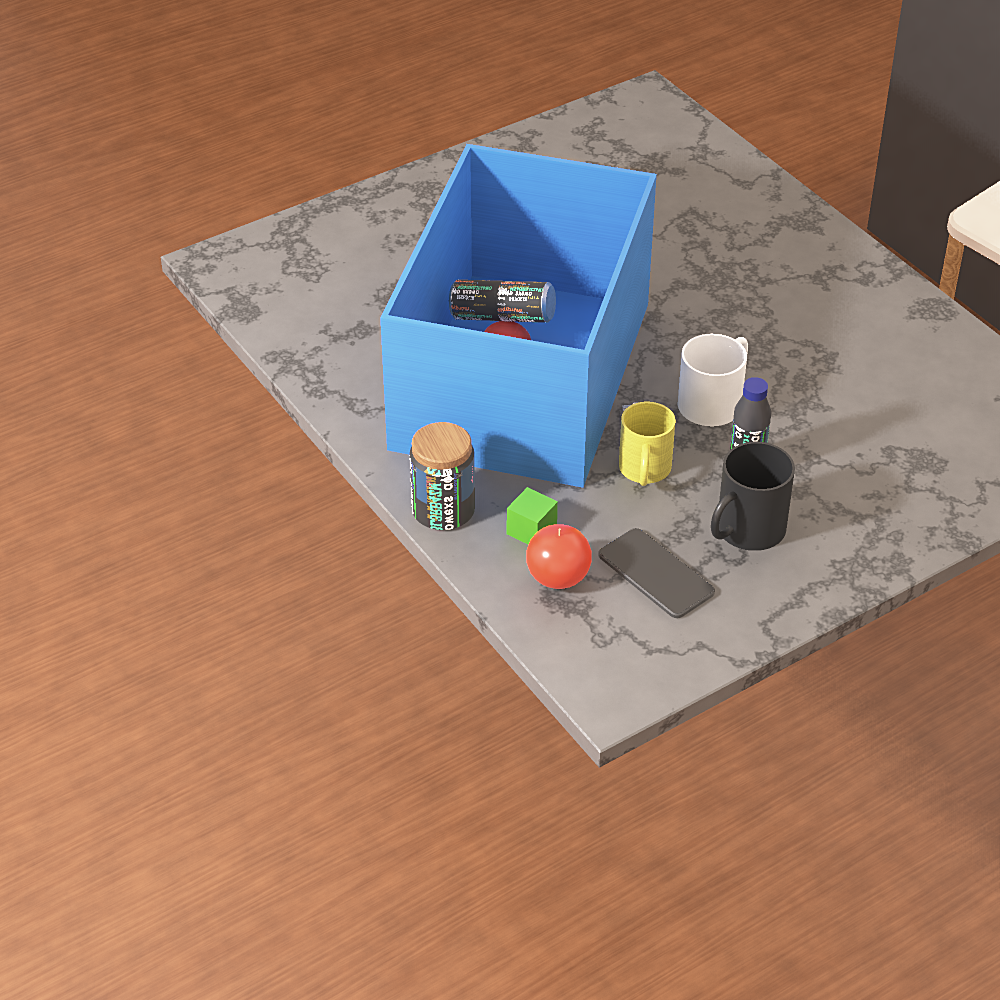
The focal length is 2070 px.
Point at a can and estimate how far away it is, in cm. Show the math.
Location: (502, 300)
Opposite edges: (449, 298), (555, 302)
Size in pixels = sqrt((555 - 449)^2 + (302 - 298)^2) = 106 px
Physical size: about 14.1 cm
Depth = focal length * physical size / size in pixels = 2070 * 14.1 / 106 = 275.3 cm
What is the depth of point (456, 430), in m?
2.51
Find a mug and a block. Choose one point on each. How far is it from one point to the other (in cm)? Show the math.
Mug: pixel (712, 378), depth: about 263.8 cm
Block: pixel (530, 515), depth: about 251.3 cm
Offset in the image plane: about 29.2 cm
Depth offset = 263.8 - 251.3 = 12.5 cm
Distance = sqrt(offset in the image plane^2 + depth offset^2) = sqrt(29.2^2 + 12.5^2) = 31.8 cm
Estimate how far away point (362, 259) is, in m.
2.95
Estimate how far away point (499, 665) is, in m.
3.36
